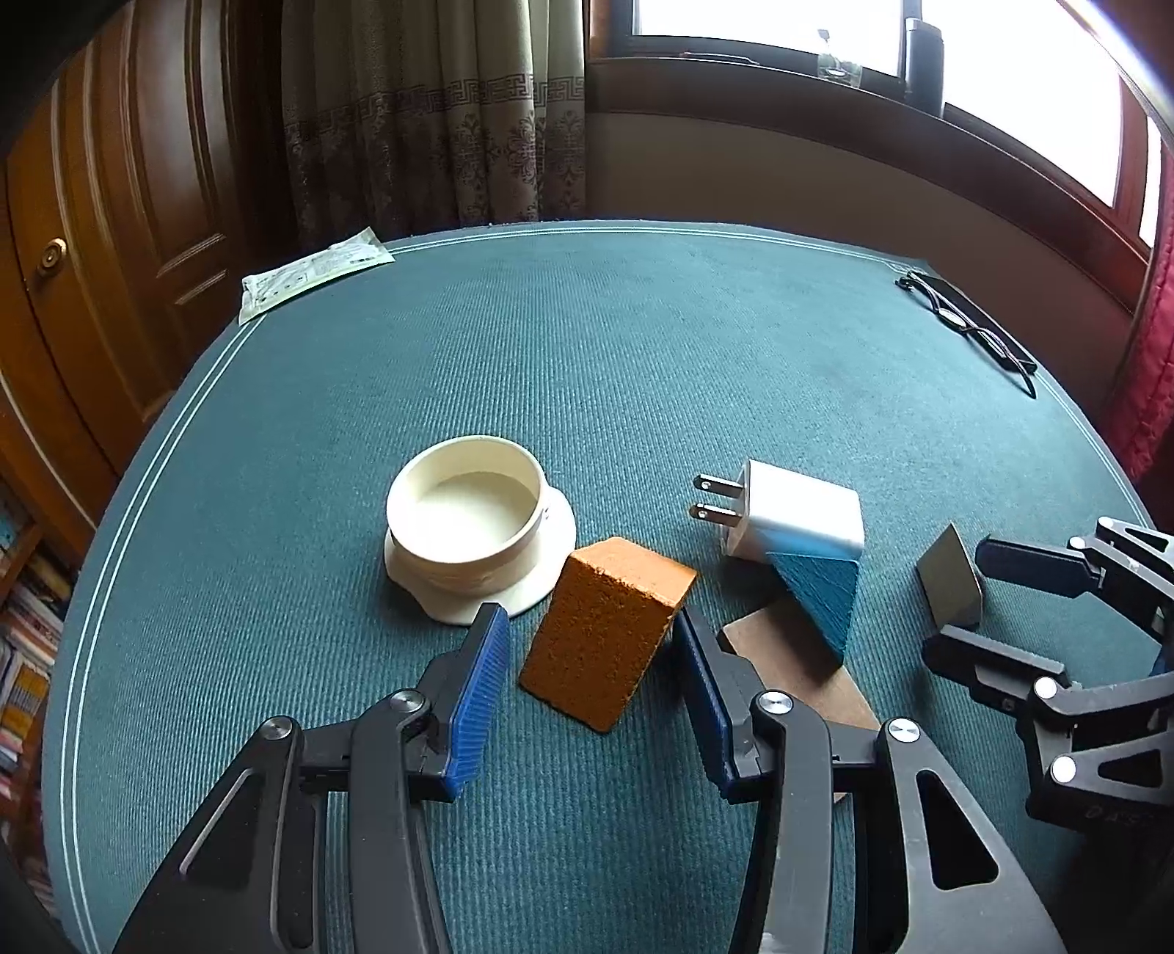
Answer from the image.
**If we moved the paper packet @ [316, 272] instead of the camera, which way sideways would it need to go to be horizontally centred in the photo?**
right

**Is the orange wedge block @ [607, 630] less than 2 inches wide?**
yes

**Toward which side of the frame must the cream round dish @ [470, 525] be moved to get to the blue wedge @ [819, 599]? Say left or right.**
right

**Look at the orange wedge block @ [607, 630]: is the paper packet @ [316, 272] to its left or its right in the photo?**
left

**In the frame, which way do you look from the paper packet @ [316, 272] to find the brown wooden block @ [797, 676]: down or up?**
down

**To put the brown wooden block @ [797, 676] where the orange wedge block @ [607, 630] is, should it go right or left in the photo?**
left

